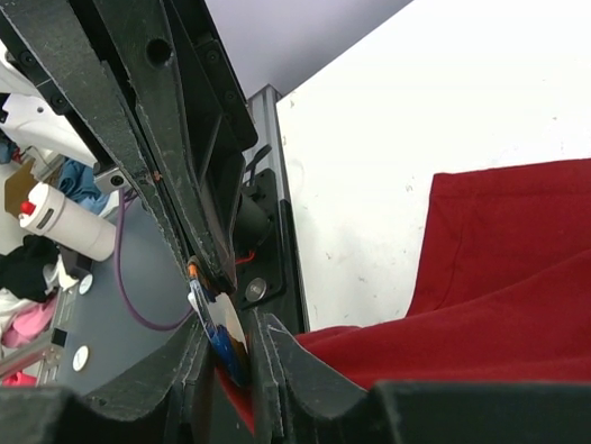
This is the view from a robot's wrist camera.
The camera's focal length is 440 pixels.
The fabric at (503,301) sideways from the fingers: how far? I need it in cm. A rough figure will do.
right 21

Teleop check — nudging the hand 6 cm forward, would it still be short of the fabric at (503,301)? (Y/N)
Y

